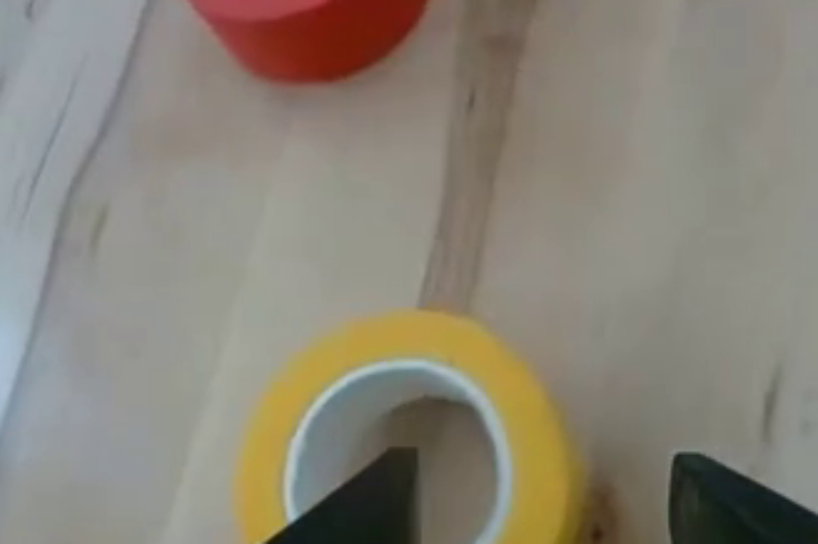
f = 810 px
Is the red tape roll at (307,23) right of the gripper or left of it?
left

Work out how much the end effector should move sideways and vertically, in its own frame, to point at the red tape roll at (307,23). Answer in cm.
Move the gripper 5.3 centimeters left and 6.3 centimeters up.

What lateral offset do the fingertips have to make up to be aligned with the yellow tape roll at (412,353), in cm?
It's 2.2 centimeters left.

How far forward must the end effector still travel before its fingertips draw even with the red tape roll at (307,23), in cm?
12.5 centimeters more.

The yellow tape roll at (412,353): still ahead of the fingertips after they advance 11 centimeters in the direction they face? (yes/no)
no

